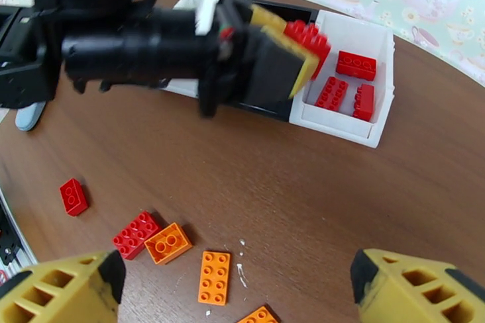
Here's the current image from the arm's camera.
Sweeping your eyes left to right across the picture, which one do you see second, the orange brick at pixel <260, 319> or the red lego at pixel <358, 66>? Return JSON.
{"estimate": "the red lego"}
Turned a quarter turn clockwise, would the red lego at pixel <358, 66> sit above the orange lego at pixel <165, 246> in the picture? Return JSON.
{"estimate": "no"}
